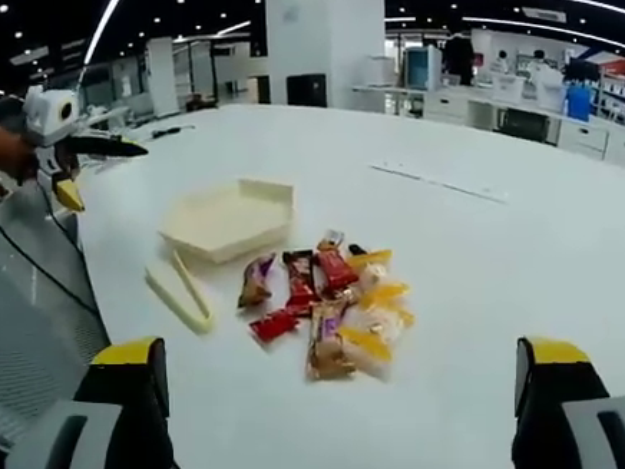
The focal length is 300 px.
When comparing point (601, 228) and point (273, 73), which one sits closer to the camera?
point (601, 228)

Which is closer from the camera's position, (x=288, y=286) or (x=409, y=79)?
(x=288, y=286)

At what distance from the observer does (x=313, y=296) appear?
0.994 ft

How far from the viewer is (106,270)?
0.374 meters

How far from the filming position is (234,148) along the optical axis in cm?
87.7

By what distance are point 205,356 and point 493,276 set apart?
32.4 centimetres

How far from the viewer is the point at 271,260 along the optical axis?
0.352m

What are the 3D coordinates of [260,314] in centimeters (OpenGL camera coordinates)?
(-5.4, -8.2, -30.1)

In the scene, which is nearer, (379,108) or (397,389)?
(397,389)

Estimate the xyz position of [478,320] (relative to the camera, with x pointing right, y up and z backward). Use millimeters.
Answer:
(161, -89, -260)

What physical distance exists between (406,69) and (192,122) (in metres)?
1.979

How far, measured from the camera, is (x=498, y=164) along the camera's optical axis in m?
0.637

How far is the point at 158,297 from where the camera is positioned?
1.071 ft

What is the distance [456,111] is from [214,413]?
2.562m

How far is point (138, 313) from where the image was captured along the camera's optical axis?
0.303m

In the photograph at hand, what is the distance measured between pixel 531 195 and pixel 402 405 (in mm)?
497

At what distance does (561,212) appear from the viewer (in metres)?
0.410
